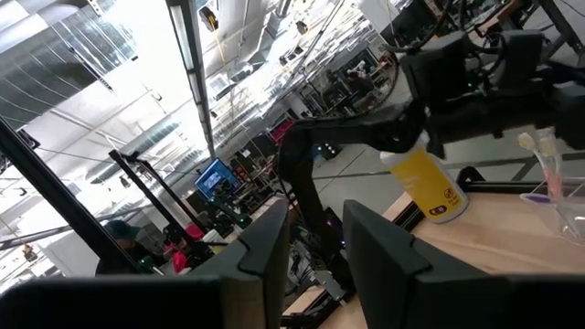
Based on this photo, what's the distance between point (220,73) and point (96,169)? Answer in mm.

2496 mm

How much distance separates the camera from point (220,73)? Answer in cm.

509.7 cm

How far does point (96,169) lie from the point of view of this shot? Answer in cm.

456.3 cm

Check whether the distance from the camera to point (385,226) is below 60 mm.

no

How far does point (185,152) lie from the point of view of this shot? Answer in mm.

5069 mm

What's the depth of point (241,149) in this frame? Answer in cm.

527.5 cm

